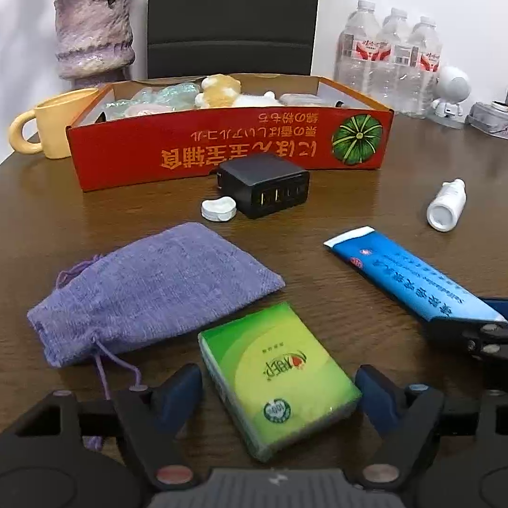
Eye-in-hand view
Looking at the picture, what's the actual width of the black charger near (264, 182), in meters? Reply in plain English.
The black charger near (264, 182) is approximately 0.078 meters in width.
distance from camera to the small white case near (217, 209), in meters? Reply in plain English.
The small white case near (217, 209) appears at a camera distance of 0.266 meters.
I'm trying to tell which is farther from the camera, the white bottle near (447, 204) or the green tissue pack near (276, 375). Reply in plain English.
From the camera's viewpoint, the farther of the white bottle near (447, 204) and the green tissue pack near (276, 375) is the white bottle.
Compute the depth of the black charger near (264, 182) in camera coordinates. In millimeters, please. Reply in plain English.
The black charger near (264, 182) has a depth from the camera of 262 millimeters.
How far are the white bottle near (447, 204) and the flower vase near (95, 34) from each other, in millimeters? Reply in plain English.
distance from the white bottle near (447, 204) to the flower vase near (95, 34) is roughly 518 millimeters
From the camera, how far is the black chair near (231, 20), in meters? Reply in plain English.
The black chair near (231, 20) appears at a camera distance of 0.402 meters.
